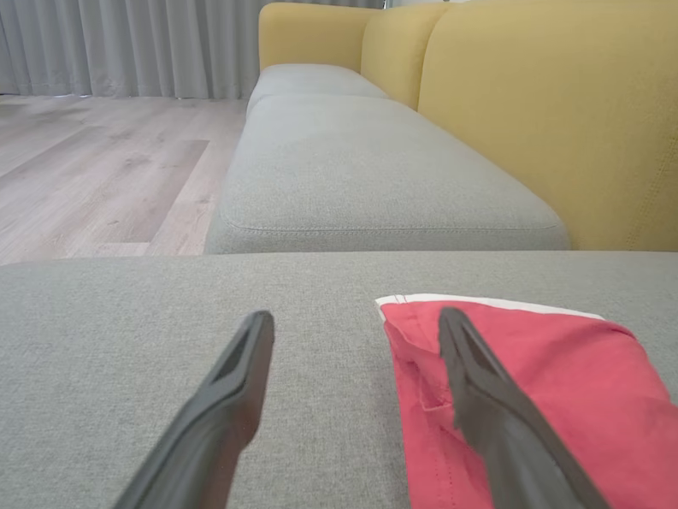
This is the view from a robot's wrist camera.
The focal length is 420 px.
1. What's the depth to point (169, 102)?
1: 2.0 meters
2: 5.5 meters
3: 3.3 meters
3
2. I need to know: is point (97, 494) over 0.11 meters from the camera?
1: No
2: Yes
2
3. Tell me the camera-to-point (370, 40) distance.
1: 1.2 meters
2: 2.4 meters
2
